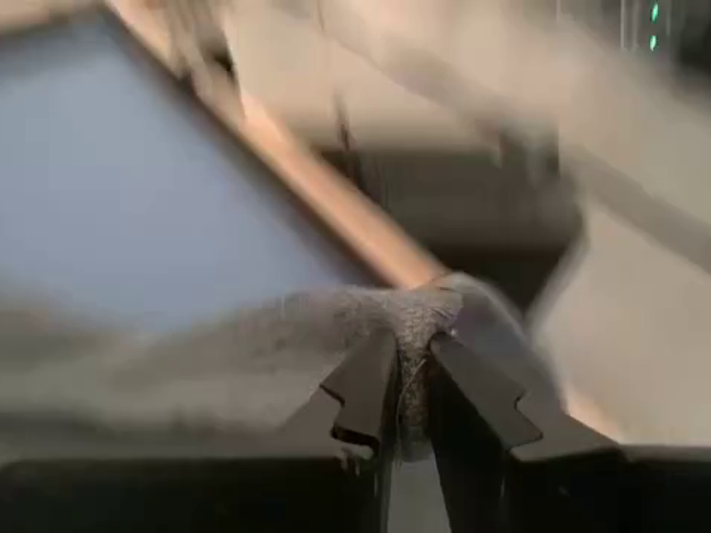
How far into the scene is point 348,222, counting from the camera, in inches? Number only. 16.0
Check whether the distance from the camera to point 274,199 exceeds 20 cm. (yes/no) yes
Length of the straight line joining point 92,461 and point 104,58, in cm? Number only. 70.6
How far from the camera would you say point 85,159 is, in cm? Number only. 48.5
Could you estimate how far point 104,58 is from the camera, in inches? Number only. 24.0
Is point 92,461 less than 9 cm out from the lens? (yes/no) yes
